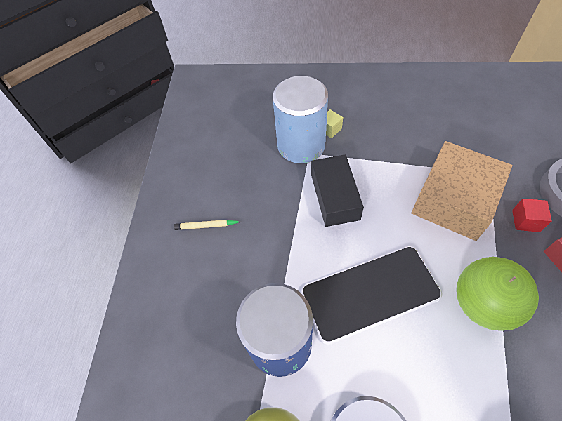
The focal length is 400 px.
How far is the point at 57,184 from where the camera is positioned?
1.442 m

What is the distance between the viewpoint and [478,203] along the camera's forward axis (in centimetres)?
49.9

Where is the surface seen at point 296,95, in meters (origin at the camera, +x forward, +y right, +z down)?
(0.532, 0.020, -0.152)

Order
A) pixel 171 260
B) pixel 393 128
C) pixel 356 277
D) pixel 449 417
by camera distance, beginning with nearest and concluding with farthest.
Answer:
pixel 449 417 → pixel 356 277 → pixel 171 260 → pixel 393 128

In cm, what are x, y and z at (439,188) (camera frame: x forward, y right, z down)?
(51.3, 20.2, -2.8)

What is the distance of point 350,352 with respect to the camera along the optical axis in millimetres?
468

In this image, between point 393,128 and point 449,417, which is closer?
point 449,417

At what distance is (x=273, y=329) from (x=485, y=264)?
0.814 ft

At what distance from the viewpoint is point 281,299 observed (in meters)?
0.392

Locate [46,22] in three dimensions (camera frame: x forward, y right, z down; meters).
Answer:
(1.168, -0.683, -0.548)

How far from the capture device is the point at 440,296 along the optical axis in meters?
0.488

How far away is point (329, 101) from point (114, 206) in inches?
38.43

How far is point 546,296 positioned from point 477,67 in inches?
16.18

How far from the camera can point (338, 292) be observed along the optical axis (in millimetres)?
497

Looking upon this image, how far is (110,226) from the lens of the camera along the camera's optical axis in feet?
4.397

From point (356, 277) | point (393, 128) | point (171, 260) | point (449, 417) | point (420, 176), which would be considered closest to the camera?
point (449, 417)

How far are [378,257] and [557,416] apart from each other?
0.811 ft

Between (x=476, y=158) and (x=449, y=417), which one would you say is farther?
(x=476, y=158)

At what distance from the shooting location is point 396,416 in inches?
15.80

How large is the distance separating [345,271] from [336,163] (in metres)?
0.152

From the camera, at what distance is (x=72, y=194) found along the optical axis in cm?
141.6

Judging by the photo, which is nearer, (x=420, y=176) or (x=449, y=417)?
(x=449, y=417)

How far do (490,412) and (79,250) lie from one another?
4.064 feet
